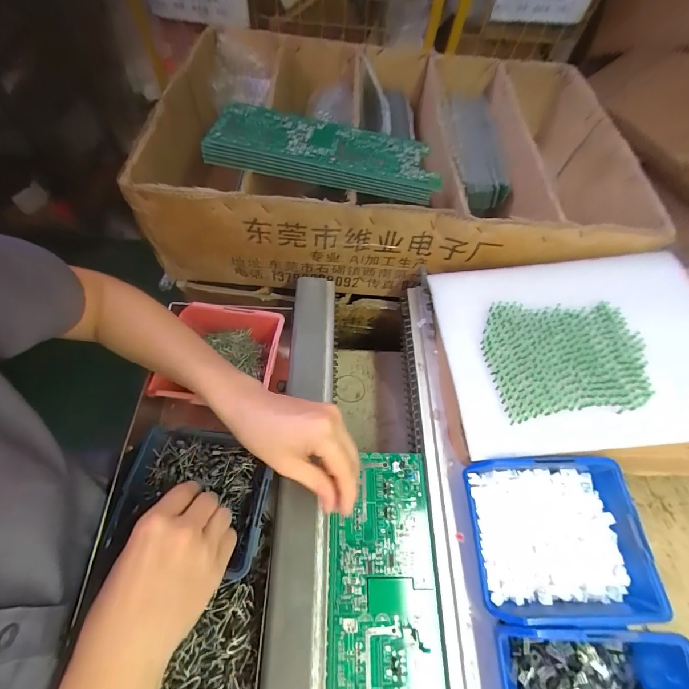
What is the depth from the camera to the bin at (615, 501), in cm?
30.0
